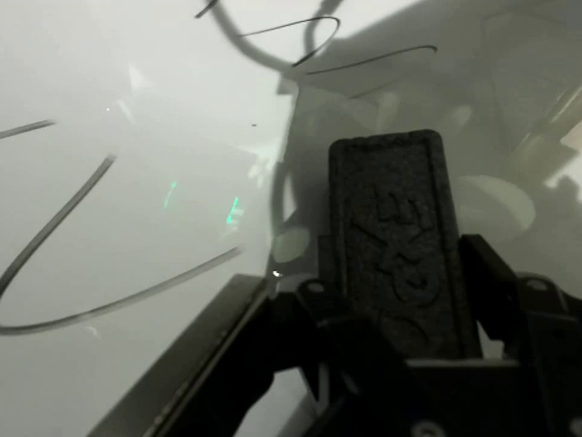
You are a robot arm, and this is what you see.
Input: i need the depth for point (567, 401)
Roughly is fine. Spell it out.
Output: seven centimetres
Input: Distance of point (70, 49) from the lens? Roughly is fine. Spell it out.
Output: twenty-seven centimetres
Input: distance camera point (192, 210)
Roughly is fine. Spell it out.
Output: twenty-three centimetres
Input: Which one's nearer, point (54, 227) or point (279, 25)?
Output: point (54, 227)
